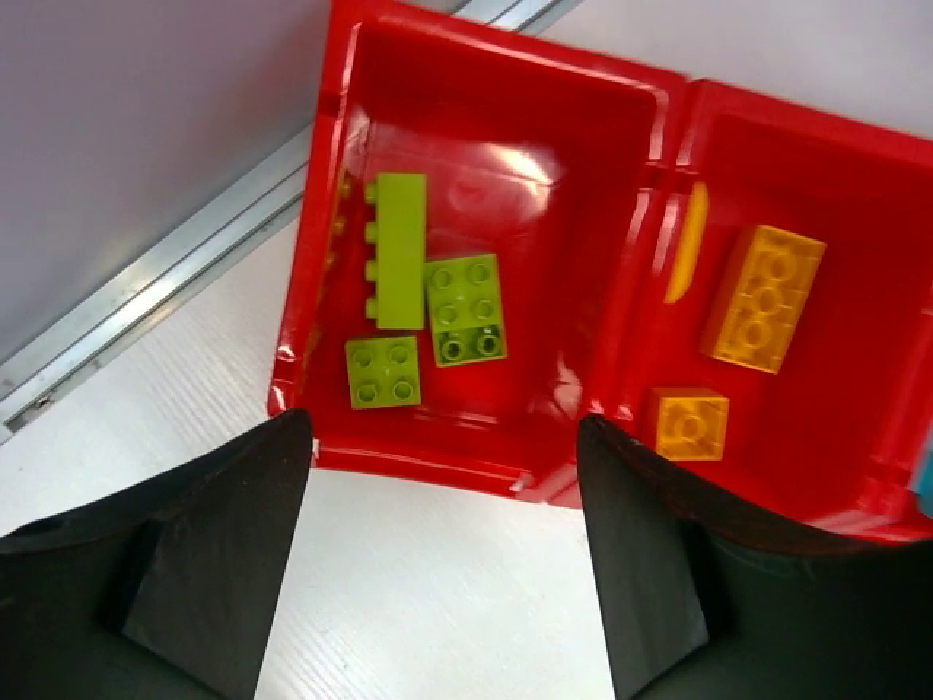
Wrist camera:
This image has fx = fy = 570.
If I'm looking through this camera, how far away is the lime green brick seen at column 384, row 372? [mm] About 255 mm.
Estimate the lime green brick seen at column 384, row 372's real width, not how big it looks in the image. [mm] About 30 mm.
